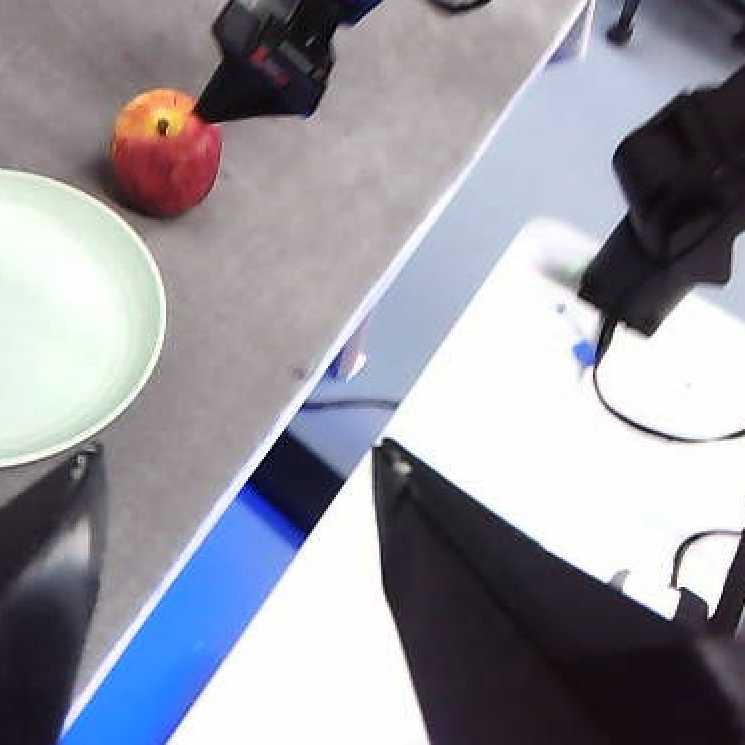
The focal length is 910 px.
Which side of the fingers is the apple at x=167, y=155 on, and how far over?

The lateral shift required before the jaws line up with the apple at x=167, y=155 is 4.4 centimetres left.

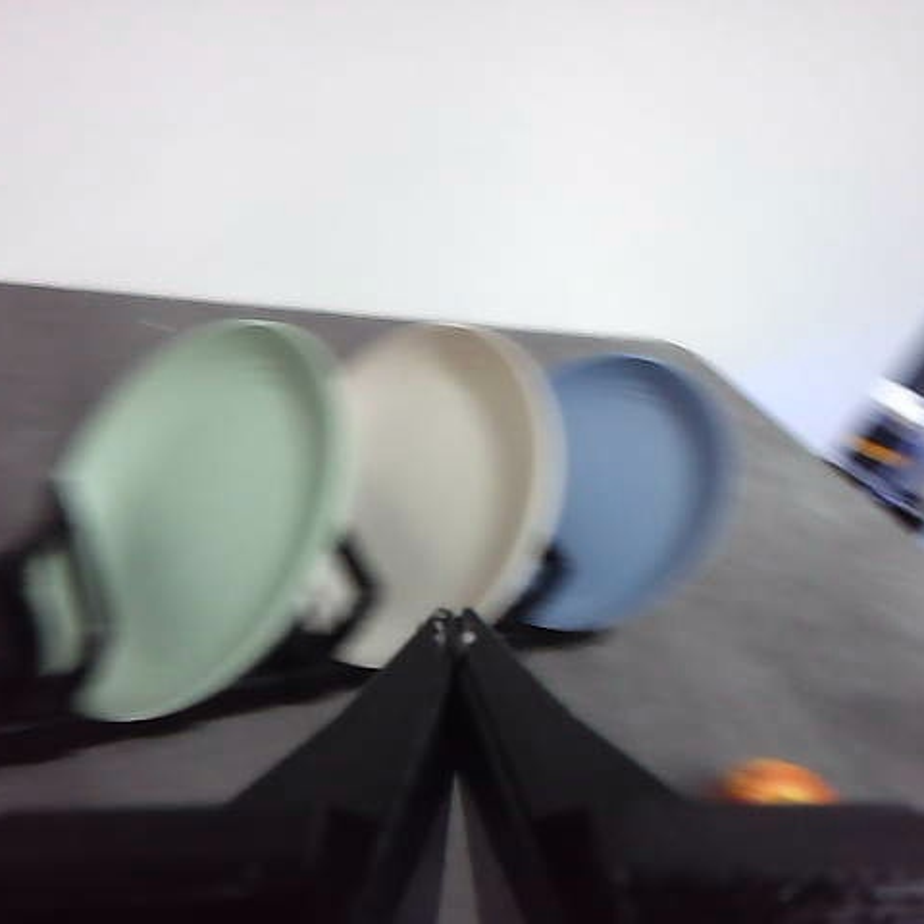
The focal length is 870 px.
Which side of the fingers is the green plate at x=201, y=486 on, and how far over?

The lateral shift required before the jaws line up with the green plate at x=201, y=486 is 12.8 centimetres left.

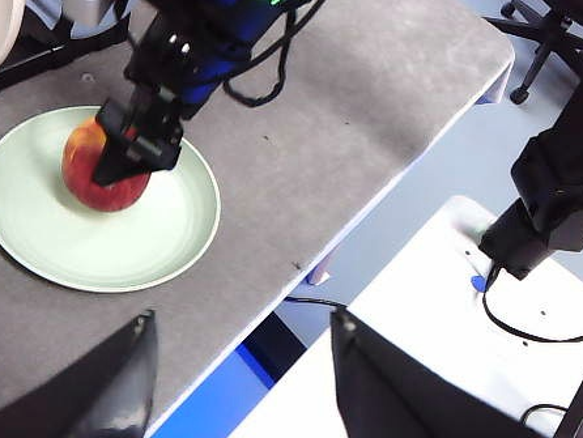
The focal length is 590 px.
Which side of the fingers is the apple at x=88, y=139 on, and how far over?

The lateral shift required before the jaws line up with the apple at x=88, y=139 is 12.4 centimetres left.

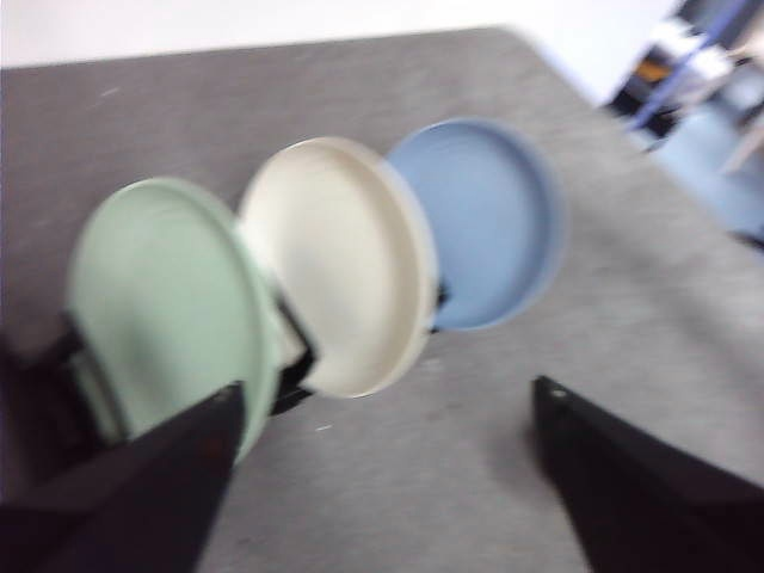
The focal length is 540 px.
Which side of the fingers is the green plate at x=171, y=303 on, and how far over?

The lateral shift required before the jaws line up with the green plate at x=171, y=303 is 15.2 centimetres left.

